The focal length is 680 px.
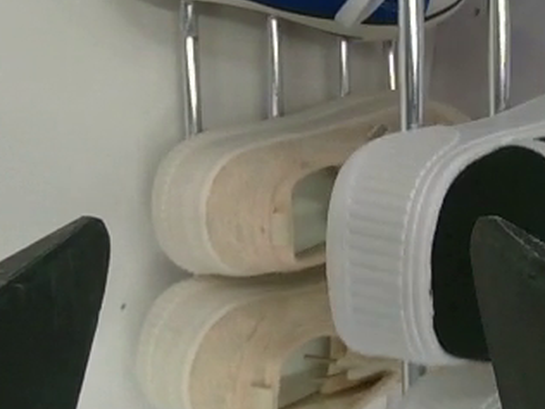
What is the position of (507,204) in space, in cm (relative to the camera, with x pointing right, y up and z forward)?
(6.8, 0.0, 19.4)

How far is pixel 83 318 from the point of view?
5.36 inches

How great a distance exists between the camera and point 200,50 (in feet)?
1.323

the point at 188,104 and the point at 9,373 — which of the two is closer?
the point at 9,373

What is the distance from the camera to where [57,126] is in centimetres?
36.3

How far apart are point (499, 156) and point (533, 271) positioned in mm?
100

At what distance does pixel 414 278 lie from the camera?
7.68 inches

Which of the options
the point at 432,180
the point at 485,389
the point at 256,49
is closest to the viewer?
the point at 432,180

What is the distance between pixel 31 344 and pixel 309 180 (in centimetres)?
23.0

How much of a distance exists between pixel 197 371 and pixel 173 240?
67 millimetres

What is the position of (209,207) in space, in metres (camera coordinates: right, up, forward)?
(-0.030, -0.001, 0.335)

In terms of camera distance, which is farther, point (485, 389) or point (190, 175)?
point (190, 175)

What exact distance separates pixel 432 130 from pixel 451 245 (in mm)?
50

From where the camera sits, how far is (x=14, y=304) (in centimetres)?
10.4

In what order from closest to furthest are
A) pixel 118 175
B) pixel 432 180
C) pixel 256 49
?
pixel 432 180
pixel 118 175
pixel 256 49

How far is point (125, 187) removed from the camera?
0.391m

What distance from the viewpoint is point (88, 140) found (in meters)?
0.375

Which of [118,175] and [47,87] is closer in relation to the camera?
[47,87]

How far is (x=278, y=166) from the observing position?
0.330 metres

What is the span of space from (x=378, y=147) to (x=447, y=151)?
0.024 meters

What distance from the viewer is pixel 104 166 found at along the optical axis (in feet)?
1.255

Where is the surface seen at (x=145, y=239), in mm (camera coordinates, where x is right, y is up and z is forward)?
(-74, -19, 405)

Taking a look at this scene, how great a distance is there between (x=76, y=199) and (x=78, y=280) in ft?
0.834
